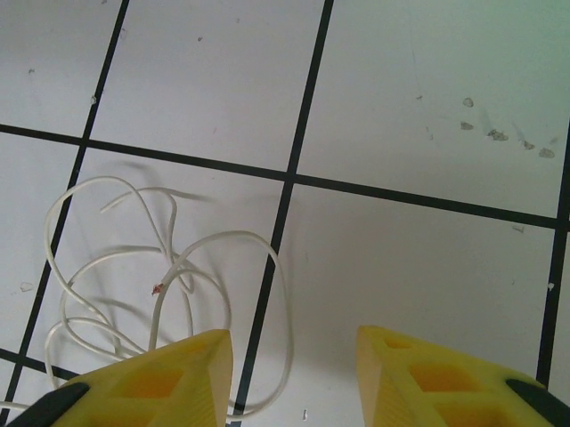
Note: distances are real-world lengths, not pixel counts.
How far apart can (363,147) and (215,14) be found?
93 mm

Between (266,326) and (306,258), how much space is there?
3.0 cm

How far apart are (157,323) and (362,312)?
0.268 feet

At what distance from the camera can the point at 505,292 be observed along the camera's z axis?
0.123 meters

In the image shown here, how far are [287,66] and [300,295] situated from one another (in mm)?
96

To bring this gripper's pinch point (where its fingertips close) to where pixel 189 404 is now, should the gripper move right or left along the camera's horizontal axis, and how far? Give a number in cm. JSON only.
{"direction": "left", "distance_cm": 1.8}

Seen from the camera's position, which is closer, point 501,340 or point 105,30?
point 501,340

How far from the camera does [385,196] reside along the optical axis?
0.135 metres

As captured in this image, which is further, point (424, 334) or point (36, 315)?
point (36, 315)

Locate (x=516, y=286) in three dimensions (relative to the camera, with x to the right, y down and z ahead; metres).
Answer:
(0.082, 0.025, 0.123)

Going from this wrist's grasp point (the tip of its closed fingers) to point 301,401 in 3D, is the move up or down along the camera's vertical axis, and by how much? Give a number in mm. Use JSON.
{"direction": "down", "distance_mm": 34}

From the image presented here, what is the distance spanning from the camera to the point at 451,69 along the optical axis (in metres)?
0.138

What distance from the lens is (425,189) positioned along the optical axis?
0.437ft

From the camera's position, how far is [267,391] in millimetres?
132

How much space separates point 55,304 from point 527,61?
21.8 cm

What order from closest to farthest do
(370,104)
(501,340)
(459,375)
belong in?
(459,375) < (501,340) < (370,104)

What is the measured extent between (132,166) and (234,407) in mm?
110

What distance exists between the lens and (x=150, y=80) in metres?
0.161

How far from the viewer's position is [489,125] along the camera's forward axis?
0.132 m

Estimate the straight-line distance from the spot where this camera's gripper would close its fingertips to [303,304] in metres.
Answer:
0.042

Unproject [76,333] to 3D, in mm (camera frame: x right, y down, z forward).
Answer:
(-90, 50, 150)

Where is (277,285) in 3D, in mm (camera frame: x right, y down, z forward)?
(-3, 27, 138)

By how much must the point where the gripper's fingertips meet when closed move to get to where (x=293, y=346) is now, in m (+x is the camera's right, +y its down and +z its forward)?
(0.001, 0.015, 0.040)

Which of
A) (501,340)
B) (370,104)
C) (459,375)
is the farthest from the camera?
(370,104)

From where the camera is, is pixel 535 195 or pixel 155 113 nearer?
pixel 535 195

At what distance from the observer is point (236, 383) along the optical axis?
0.442 ft

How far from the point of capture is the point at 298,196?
0.141 metres
